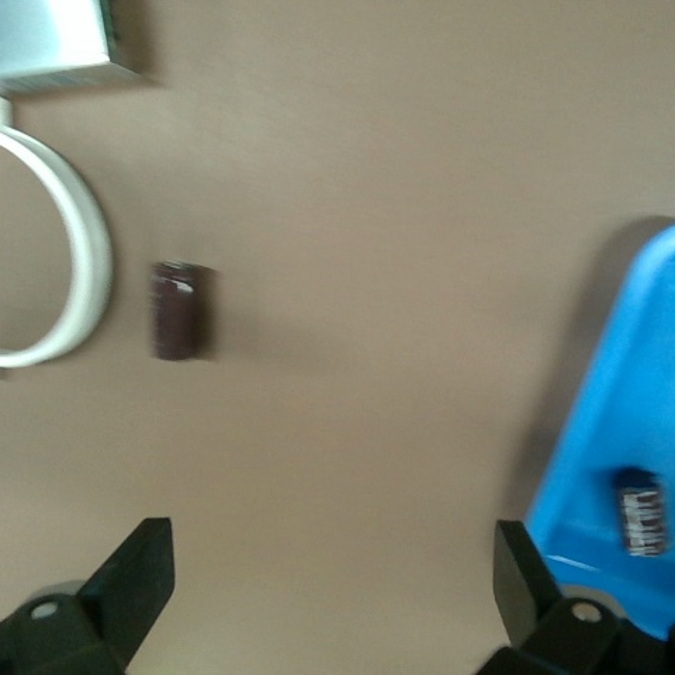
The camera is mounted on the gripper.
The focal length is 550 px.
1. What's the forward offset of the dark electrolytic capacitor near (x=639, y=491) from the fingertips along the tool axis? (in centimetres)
It's 16.2 cm.
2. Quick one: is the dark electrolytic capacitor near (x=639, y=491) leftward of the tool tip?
no
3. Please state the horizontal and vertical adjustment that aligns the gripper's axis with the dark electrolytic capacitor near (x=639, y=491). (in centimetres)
The gripper should go 17.5 cm right and 4.2 cm down.
